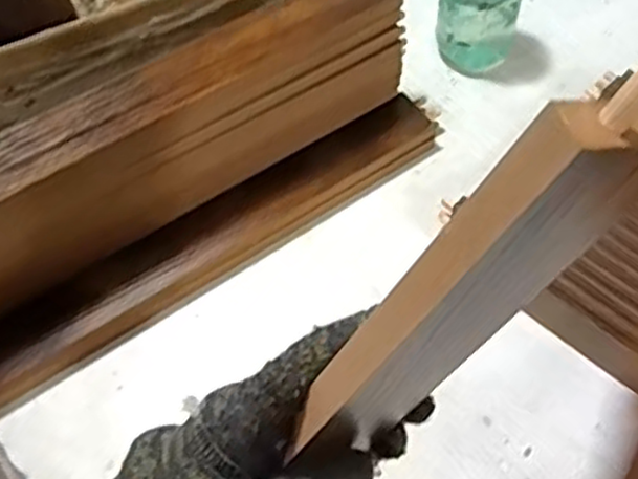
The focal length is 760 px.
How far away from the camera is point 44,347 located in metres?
0.619

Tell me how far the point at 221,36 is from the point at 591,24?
0.435m

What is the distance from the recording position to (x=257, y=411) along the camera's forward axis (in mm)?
294

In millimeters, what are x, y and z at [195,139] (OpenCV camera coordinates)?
(-94, -78, 610)

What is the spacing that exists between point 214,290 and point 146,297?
2.26 inches

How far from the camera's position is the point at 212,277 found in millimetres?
661

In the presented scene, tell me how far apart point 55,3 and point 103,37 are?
57 millimetres

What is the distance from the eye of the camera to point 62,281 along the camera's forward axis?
63.6 cm

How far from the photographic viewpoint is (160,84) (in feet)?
1.944

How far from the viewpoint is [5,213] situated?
0.554 metres

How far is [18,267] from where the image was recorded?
0.596 meters

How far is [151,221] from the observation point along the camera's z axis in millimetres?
648

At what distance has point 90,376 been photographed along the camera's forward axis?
0.633 meters

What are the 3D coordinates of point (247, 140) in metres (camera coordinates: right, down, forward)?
(-0.056, -0.082, 0.645)

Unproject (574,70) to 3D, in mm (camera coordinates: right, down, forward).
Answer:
(271, -178, 770)
